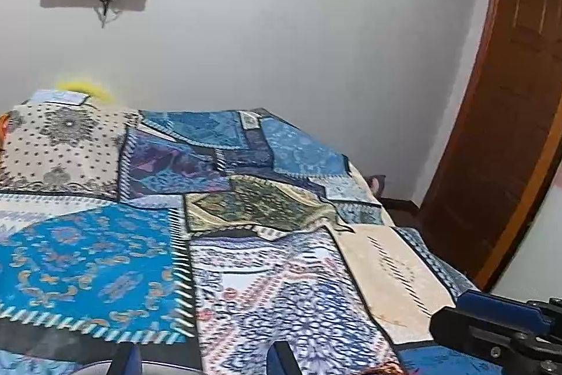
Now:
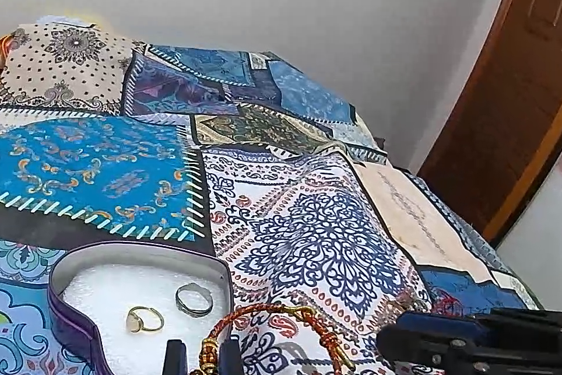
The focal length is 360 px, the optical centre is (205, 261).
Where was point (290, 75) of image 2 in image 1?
[282, 132]
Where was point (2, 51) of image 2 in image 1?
[0, 131]
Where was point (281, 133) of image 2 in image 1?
[272, 204]
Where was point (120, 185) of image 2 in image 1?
[114, 289]
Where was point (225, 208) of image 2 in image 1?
[213, 304]
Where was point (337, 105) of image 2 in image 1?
[330, 159]
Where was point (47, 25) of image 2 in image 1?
[40, 106]
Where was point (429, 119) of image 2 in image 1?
[428, 148]
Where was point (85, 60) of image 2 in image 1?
[79, 141]
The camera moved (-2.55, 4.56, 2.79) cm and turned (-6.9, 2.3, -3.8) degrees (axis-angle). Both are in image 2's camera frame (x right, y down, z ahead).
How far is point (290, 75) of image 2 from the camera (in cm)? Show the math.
Same point in image 1: (282, 132)
Lens distortion: too large to triangulate
Depth ~ 77.3 cm
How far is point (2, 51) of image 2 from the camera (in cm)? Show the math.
Same point in image 1: (0, 131)
Lens distortion: too large to triangulate
Depth ~ 49.6 cm
